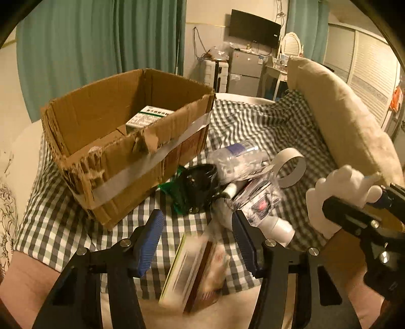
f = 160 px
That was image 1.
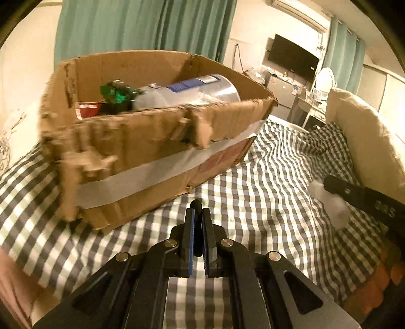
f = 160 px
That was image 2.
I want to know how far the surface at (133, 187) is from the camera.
approx. 10.6 cm

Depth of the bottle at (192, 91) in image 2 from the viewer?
approx. 11.5 cm

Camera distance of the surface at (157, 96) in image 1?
approx. 33.2 cm

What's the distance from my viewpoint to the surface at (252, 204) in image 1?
approx. 20.6 cm

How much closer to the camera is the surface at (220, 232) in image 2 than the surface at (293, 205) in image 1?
16.3 cm

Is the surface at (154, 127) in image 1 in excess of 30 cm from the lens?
no

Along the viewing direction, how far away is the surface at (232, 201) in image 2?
approx. 22.4 cm

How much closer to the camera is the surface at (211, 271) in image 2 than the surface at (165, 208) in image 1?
16.8 cm

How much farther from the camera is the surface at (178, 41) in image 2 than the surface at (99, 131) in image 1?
112.9 cm

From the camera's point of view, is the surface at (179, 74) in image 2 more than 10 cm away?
yes

